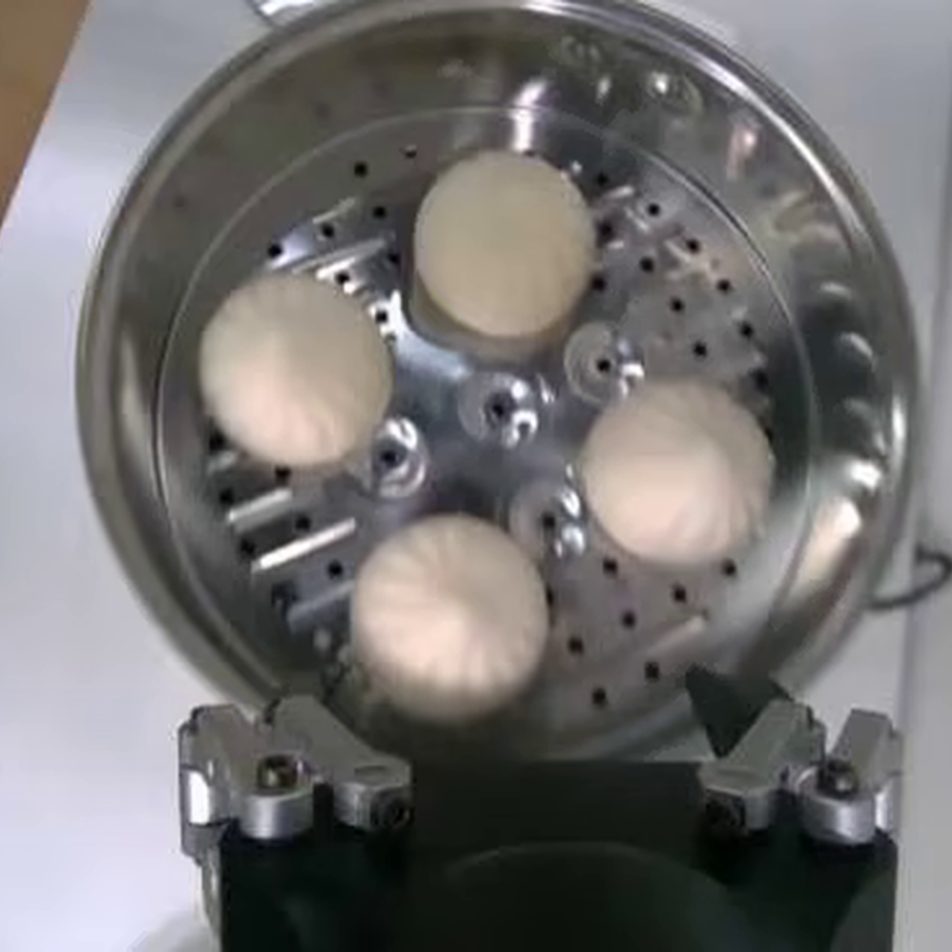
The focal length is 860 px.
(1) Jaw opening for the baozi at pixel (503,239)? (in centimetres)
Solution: about 7.3 centimetres
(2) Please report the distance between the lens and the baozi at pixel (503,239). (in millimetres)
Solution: about 341 millimetres
